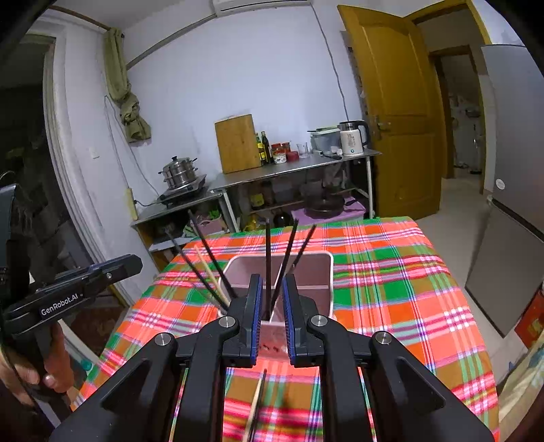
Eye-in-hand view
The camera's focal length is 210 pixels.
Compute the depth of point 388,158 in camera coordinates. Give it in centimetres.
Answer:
136.3
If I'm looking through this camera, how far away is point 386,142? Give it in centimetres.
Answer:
131.1
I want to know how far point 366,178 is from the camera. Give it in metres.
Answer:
1.432
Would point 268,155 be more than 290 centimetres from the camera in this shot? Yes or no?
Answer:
No
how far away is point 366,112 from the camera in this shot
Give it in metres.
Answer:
1.428
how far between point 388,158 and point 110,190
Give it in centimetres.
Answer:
203.2
